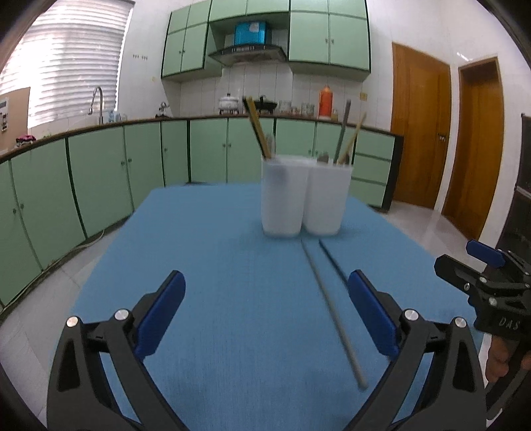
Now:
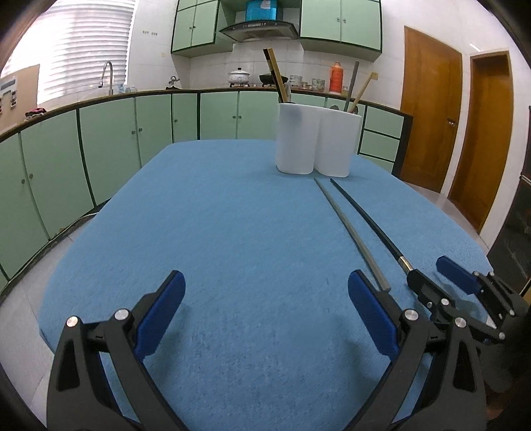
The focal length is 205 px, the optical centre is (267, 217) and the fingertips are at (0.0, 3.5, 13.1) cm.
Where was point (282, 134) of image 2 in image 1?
[268, 194]
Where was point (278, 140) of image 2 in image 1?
[264, 200]
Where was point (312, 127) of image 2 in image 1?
[299, 185]
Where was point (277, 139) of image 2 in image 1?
[263, 199]
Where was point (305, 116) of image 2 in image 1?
[291, 175]
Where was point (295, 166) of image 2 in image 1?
[282, 227]
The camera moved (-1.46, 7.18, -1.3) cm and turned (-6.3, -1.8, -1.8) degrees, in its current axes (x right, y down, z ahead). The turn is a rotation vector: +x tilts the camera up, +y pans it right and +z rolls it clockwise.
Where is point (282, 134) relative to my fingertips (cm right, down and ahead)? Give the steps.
In image 1: (268, 194)
Lens distortion: too large to triangulate
Depth by eye ≈ 32.4 cm
Right of the camera ≈ 2.6 cm
Down from the camera ≈ -14.0 cm
From the fingertips = (right, down, depth) − fingertips = (2.6, -14.0, 32.4) − (0.0, 3.5, 13.1) = (2.6, -17.5, 19.3) cm
If I closed now, would that point be between the fingertips? no
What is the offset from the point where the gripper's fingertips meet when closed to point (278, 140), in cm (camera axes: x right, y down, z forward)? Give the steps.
In image 1: (264, 200)
Lens distortion: too large to triangulate
Depth by eye ≈ 33.5 cm
Right of the camera ≈ 2.0 cm
Down from the camera ≈ -13.4 cm
From the fingertips = (right, down, depth) − fingertips = (2.0, -13.4, 33.5) − (0.0, 3.5, 13.1) = (2.0, -16.9, 20.4) cm
If I closed now, would that point be between the fingertips? no
